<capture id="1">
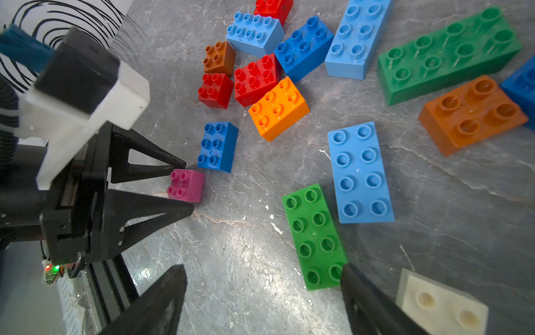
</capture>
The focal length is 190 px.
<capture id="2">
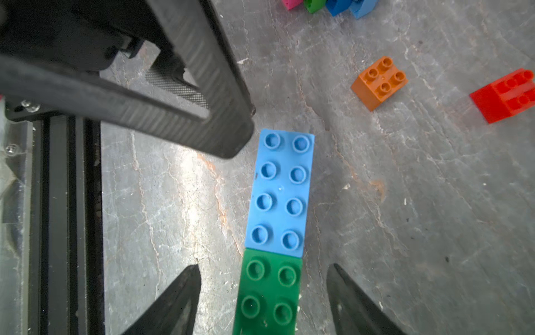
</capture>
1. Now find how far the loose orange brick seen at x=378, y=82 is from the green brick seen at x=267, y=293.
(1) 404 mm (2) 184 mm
(2)
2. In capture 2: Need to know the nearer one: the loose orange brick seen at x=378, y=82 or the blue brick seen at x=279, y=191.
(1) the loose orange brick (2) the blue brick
(2)
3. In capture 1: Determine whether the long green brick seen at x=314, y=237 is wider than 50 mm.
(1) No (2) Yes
(1)
